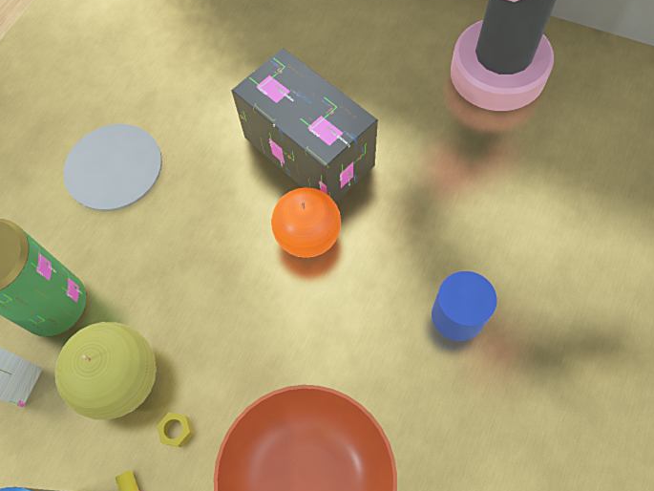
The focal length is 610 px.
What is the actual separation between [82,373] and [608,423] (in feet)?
1.414

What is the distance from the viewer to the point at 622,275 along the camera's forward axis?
0.568 m

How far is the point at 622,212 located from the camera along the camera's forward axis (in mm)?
593

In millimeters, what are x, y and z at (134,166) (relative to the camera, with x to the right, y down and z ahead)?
(-201, -82, 632)

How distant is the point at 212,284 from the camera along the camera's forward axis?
1.901 ft

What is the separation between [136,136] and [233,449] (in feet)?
1.138

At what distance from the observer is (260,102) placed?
56.5 cm

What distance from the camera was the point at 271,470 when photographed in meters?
0.505

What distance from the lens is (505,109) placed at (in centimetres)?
63.9

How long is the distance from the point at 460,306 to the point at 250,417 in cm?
19.6

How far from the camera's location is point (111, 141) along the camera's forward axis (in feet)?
2.118

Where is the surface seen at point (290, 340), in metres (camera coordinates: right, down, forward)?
(-0.033, 0.086, 0.554)

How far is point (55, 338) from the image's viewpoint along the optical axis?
563 mm

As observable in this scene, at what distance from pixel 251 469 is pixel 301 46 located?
0.452 meters

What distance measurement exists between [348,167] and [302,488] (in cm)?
28.5

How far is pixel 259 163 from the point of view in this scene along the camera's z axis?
2.073ft

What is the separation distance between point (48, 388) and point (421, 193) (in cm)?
39.6

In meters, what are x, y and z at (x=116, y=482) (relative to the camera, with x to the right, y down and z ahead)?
(-0.179, 0.201, 0.509)
